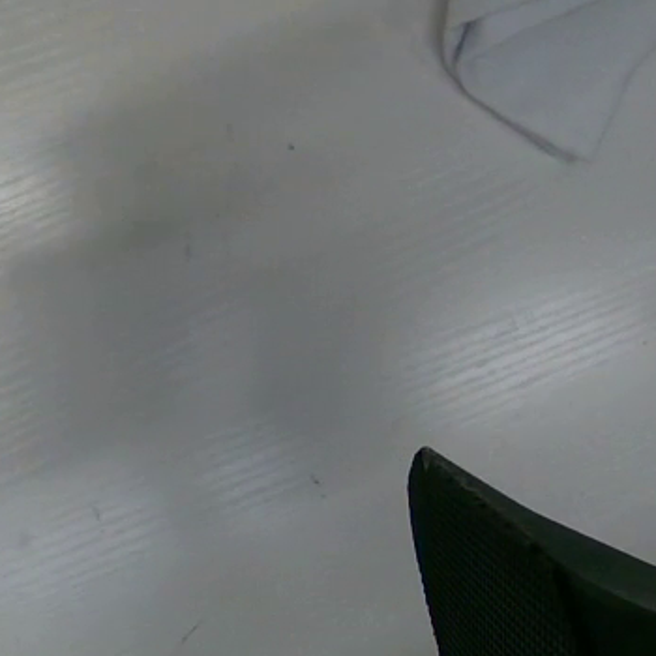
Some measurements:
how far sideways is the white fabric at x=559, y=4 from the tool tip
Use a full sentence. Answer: To line the gripper up with the white fabric at x=559, y=4, it needs to move 12.4 centimeters right.
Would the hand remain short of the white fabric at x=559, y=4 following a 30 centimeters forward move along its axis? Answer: no
